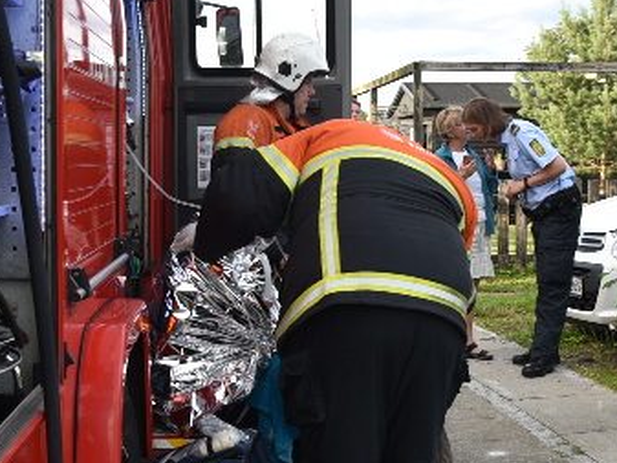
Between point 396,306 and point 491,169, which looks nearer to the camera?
point 396,306

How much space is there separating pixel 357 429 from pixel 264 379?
563 mm

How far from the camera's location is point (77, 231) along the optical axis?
9.09 feet

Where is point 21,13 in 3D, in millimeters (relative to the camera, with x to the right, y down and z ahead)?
(-608, -460, 2549)

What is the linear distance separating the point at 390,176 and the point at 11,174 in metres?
1.39

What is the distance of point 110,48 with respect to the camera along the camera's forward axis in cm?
333

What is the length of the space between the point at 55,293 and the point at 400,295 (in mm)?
1348

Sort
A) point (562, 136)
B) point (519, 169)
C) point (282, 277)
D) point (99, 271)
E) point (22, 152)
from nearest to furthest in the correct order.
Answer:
point (22, 152)
point (99, 271)
point (282, 277)
point (519, 169)
point (562, 136)

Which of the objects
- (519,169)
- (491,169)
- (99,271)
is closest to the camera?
(99,271)

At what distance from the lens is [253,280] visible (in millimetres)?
4332

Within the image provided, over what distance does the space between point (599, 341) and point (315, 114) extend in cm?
403

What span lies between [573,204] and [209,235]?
4.57m

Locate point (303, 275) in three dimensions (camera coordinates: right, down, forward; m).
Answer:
(-0.02, 0.14, 3.64)

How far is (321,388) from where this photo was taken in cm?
358

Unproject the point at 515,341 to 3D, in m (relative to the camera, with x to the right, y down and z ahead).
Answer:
(1.63, 0.86, 9.23)

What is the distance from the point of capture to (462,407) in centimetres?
695

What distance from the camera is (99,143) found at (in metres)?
3.14

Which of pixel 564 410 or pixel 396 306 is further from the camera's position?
pixel 564 410

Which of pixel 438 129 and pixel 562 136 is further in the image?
pixel 562 136

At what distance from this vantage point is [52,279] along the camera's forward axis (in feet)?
7.91

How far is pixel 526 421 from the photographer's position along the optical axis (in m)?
6.46

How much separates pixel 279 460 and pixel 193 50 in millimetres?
2731

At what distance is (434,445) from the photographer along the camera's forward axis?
3.71 metres
